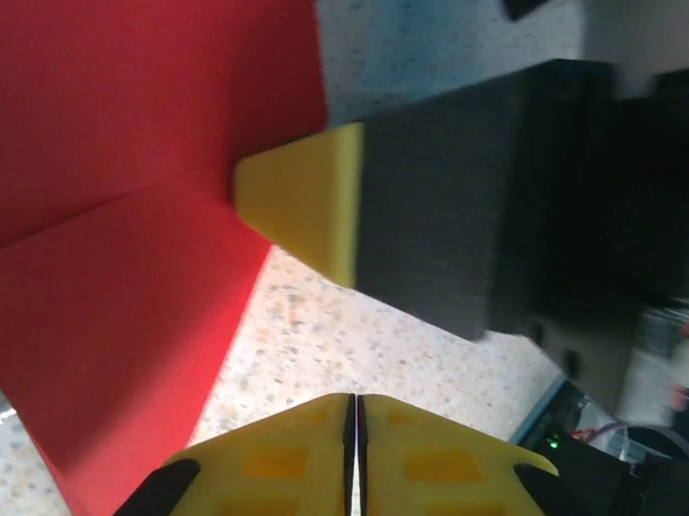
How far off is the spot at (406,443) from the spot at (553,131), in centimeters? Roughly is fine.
about 7 centimeters
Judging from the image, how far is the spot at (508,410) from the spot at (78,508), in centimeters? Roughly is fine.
about 27 centimeters
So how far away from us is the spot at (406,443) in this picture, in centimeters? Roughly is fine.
about 7 centimeters
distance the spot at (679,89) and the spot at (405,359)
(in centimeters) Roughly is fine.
about 14 centimeters
